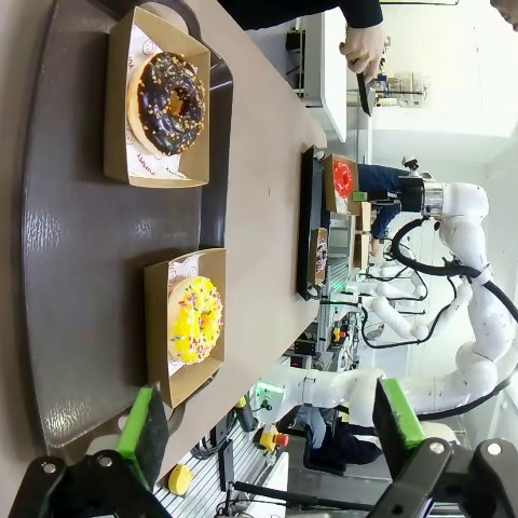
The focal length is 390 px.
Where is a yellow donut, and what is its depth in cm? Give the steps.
Pixel: (194, 304)
Opposite edges: (194, 277), (196, 362)
Size in the image = sqrt((196 - 194)^2 + (362 - 277)^2) = 85 px
Real size ≈ 8.8 cm
Distance from the camera = focal length * real size / size in the image = 390 * 8.8 / 85 = 40.4 cm
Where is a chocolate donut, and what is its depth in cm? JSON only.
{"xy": [166, 112], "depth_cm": 30.7}
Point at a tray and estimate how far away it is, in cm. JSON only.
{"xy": [94, 229], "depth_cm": 28.1}
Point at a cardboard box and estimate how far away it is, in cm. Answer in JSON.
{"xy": [168, 37], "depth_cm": 30.6}
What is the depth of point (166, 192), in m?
0.376
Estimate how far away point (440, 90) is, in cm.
389.0
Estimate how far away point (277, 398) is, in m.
1.126
